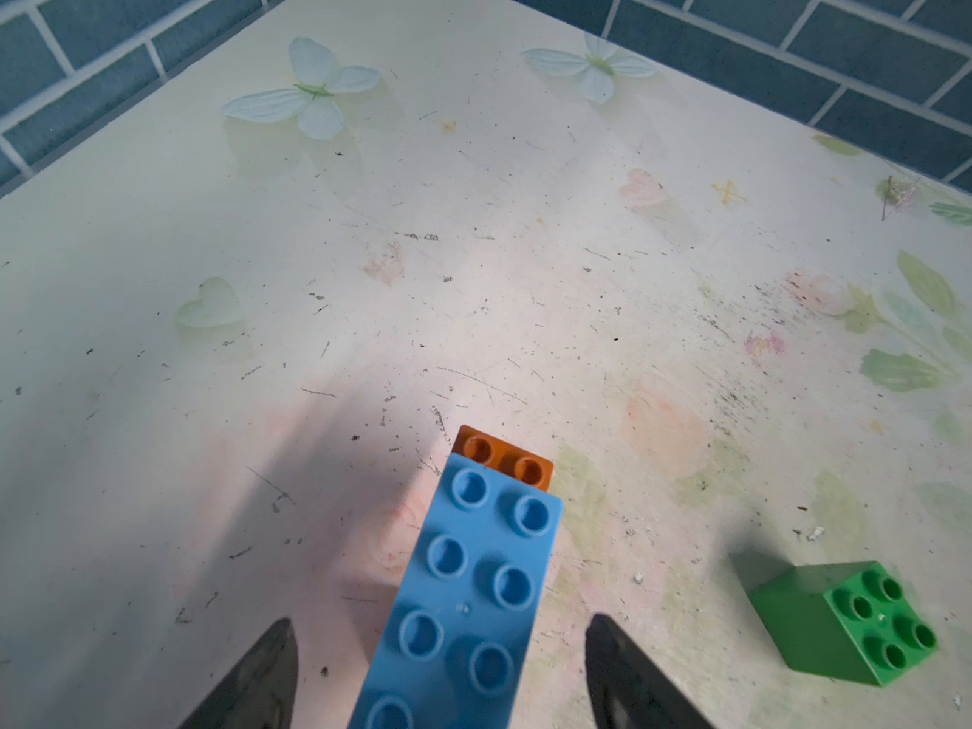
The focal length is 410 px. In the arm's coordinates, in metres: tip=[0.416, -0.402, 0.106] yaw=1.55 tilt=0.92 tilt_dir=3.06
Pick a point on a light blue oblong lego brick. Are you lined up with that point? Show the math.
Light blue oblong lego brick: at (471, 599)
Where the gripper would land if lowered straight down: (441, 622)
Error right in the image ≈ 0.005 m
Error up in the image ≈ 0.004 m
Image right, in the arm's axes = (cos(yaw), sin(yaw)) = (cos(1.55), sin(1.55)) = (0.021, 1.000)
Image up, in the arm's axes = (-sin(yaw), cos(yaw)) = (-1.000, 0.021)
Move = error right × image right + error up × image up = 0.005 × (0.021, 1.000) + 0.004 × (-1.000, 0.021) = (-0.004, 0.005) m
Goal = tip + move = (0.416, -0.402) + (-0.004, 0.005) = (0.412, -0.397) m
Distance to move = √((-0.004)² + 0.005²) = 0.006 m
Lined up (within 0.02 m)? 0.006 < 0.02, so yes
